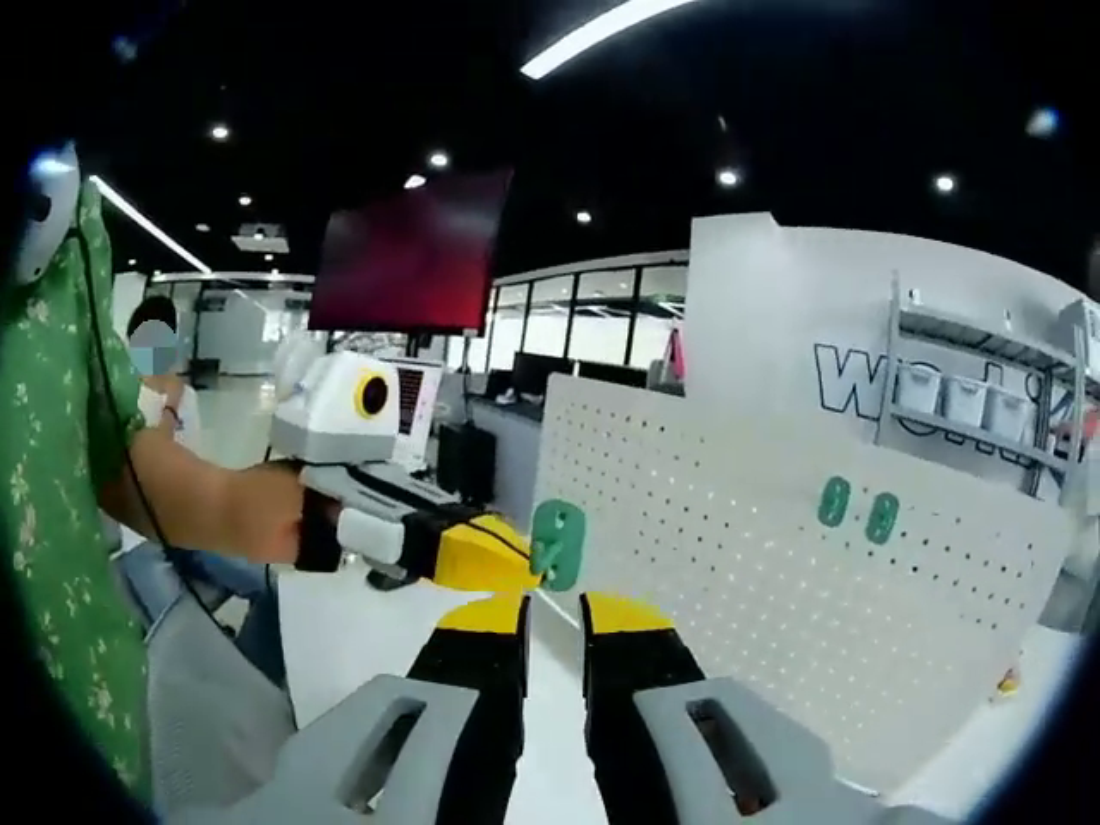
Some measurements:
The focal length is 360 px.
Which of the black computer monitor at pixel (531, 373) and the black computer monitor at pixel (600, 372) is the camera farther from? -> the black computer monitor at pixel (600, 372)
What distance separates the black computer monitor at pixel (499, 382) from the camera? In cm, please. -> 297.9 cm
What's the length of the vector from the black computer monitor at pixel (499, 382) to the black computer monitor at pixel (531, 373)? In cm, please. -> 28.6 cm
